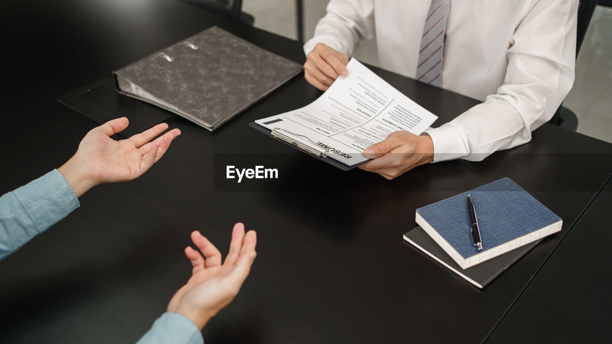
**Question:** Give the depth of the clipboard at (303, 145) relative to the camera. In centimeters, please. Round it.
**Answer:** 92 cm

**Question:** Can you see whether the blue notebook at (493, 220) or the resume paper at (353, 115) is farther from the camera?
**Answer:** the resume paper

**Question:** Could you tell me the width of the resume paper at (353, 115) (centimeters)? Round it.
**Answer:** 20 cm

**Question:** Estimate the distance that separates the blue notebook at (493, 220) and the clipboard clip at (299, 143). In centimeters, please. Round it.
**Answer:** 33 cm

